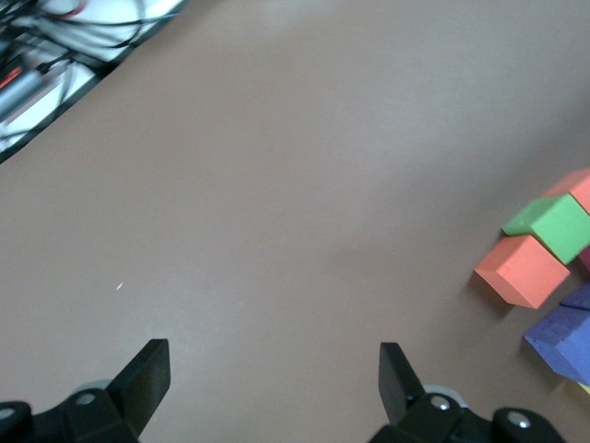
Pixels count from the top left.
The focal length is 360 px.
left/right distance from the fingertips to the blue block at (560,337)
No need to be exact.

right: 32 centimeters

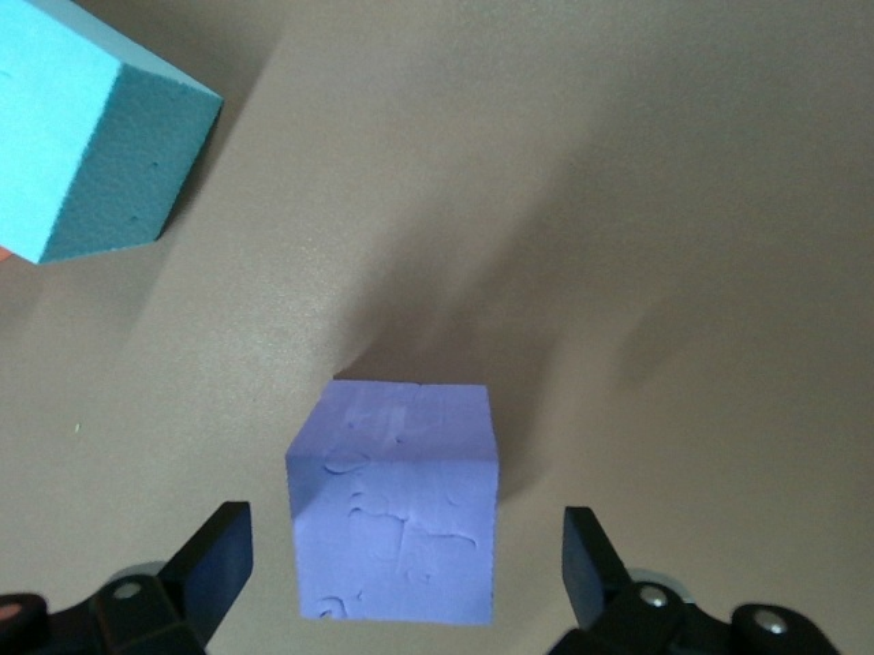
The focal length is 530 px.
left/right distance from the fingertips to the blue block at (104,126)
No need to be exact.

left: 8 centimeters

